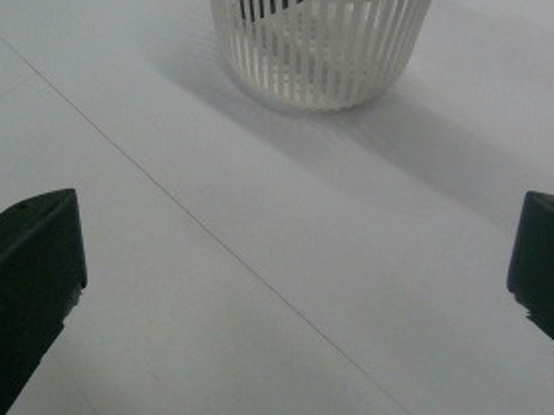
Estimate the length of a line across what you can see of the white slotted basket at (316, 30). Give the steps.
Physical span ~ 11.1 cm
Edges: (217, 27), (419, 27)
Span in the image = 419 - 217 = 202 px
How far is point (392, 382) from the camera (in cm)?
18.3
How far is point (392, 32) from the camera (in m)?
0.211
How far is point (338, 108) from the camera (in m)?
0.255
